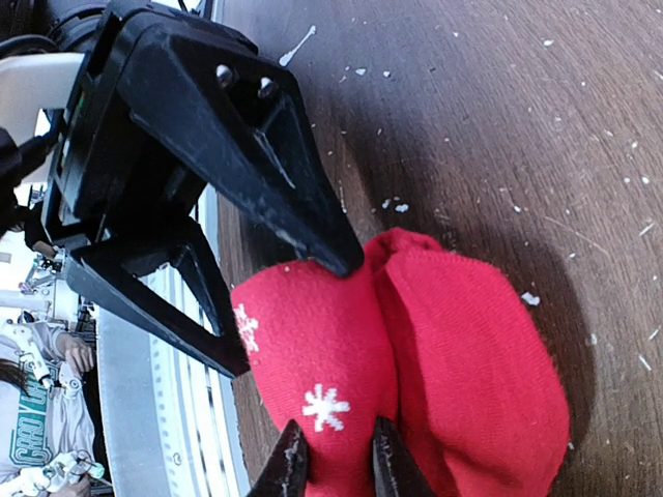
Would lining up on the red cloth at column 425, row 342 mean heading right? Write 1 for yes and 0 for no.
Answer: 1
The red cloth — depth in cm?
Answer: 8.2 cm.
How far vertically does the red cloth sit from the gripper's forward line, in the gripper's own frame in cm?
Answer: Up by 3.3 cm.
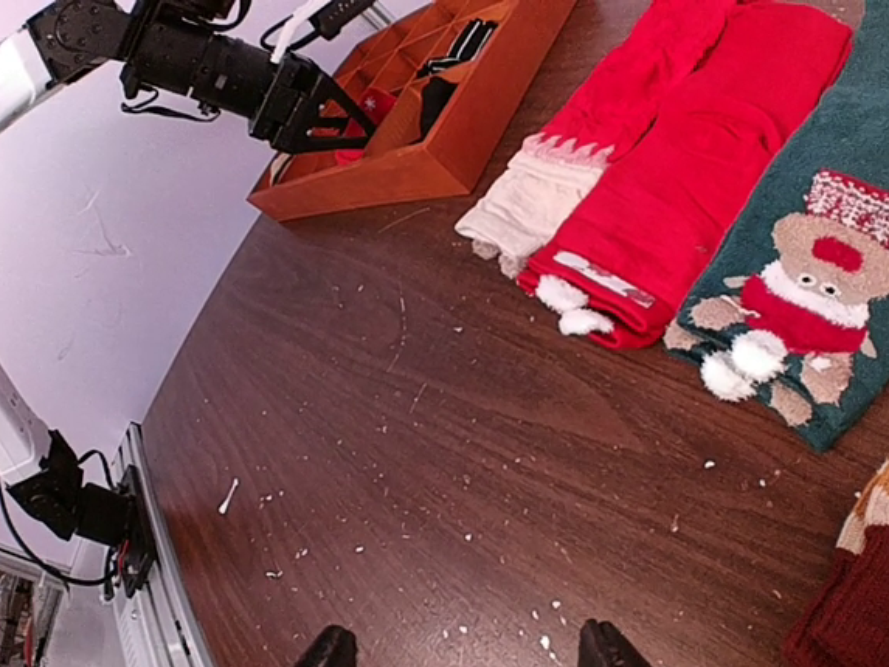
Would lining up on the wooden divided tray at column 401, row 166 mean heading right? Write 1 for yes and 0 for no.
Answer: 0
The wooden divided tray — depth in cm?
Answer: 35.5 cm.
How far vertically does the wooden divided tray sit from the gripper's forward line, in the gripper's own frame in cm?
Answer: Up by 7.8 cm.
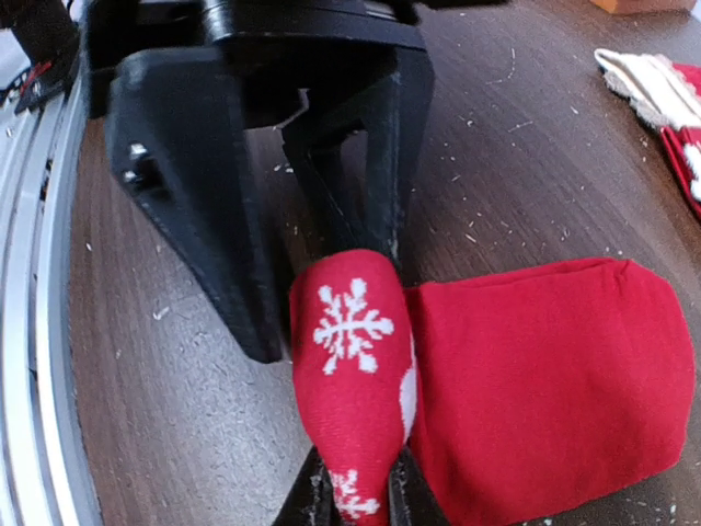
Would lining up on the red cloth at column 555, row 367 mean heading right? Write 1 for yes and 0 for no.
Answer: 1
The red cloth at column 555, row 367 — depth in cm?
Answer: 10.9 cm.
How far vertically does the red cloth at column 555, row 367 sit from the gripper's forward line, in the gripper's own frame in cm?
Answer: Up by 1.1 cm.
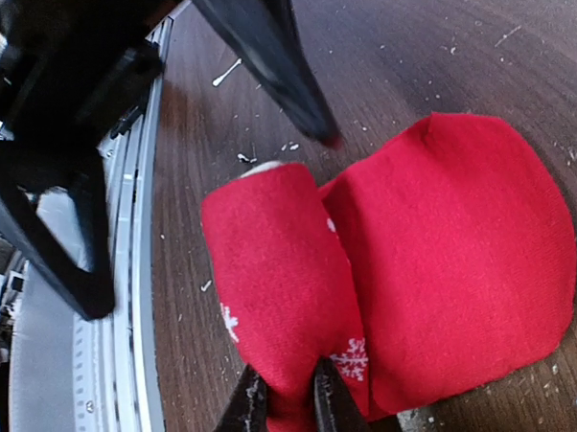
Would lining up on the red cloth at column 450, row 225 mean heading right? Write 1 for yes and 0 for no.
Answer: 1
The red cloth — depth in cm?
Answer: 8.5 cm.
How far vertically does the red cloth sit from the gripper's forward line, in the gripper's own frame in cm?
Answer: Up by 4.6 cm.
